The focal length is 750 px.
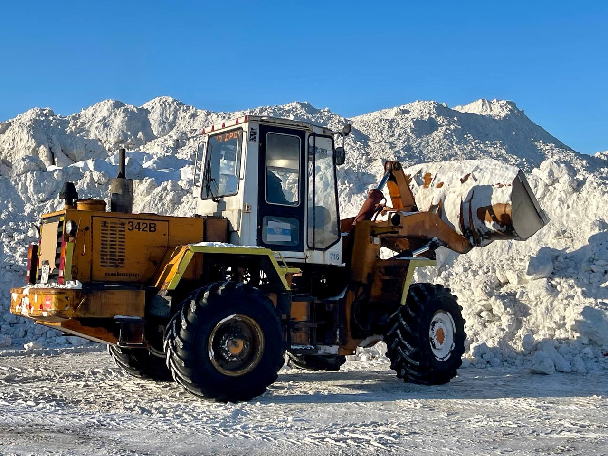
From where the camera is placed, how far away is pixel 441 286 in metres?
9.65

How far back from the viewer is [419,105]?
39594 millimetres

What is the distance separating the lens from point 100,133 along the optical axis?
119 ft

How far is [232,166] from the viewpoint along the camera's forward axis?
8.38 metres

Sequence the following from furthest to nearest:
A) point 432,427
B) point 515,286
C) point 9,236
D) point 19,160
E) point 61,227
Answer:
1. point 19,160
2. point 9,236
3. point 515,286
4. point 61,227
5. point 432,427

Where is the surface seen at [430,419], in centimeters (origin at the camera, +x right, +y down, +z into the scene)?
(114, 172, 673)

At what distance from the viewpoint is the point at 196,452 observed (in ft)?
17.4

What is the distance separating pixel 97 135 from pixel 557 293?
94.0 feet

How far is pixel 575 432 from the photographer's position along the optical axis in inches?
247

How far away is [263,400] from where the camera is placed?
7543mm

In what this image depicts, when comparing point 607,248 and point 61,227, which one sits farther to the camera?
point 607,248

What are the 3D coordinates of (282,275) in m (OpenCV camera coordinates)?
(-0.23, 0.50, 7.88)

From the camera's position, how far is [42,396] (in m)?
7.70

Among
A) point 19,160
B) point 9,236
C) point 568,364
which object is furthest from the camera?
point 19,160

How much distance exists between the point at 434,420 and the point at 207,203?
11.8ft

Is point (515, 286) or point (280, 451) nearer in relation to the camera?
point (280, 451)

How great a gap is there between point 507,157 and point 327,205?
23.6 metres

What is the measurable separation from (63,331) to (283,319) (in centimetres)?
233

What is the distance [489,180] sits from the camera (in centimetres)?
1029

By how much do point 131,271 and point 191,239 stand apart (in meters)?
0.72

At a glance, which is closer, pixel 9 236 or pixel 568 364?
pixel 568 364

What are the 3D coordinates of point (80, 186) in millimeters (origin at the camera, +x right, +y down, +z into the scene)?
(-7052, -1314, 23641)

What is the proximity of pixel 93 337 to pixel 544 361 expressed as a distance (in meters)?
5.83
